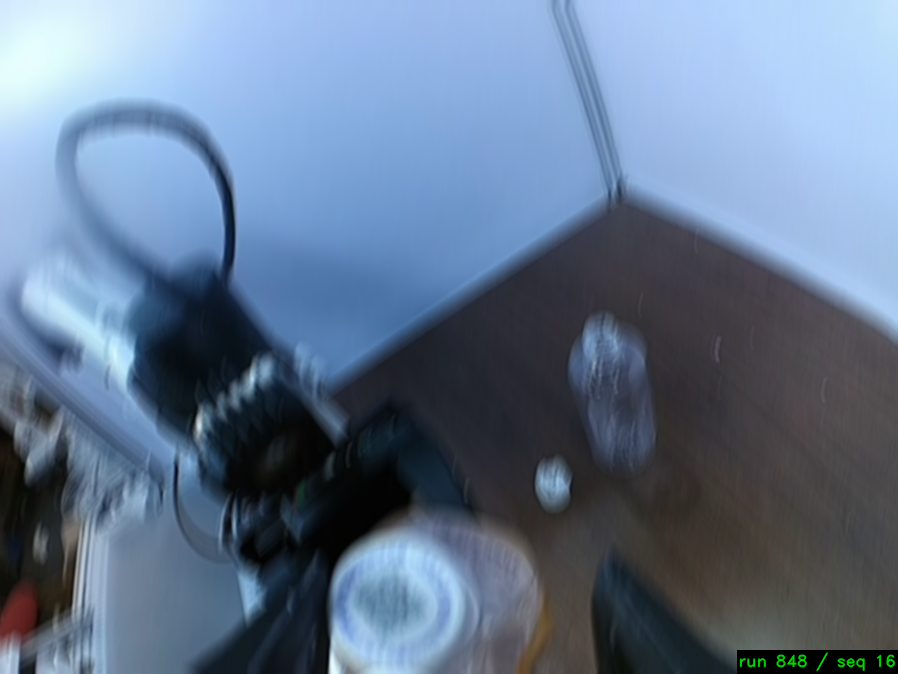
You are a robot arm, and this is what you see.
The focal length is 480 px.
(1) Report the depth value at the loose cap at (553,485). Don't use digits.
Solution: forty-five centimetres
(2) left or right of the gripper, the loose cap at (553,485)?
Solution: right
